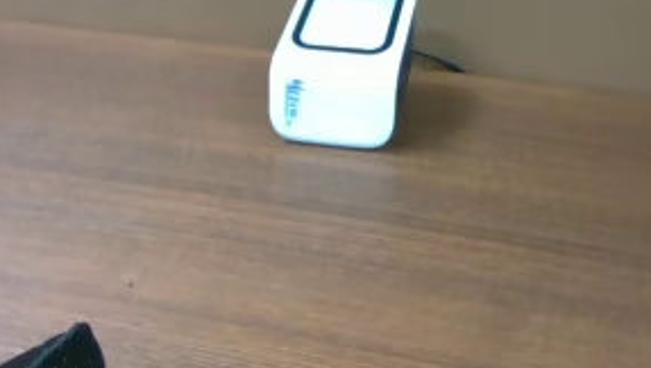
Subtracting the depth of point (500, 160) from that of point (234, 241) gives -2.6 in.
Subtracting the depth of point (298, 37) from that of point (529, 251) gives -4.4 in.
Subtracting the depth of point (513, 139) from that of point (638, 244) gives -4.4 in.
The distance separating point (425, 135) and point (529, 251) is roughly 5.9 in.
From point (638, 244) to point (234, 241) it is 9.2 in.
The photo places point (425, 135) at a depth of 21.2 in.
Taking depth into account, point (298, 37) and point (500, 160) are 6.6 in apart.
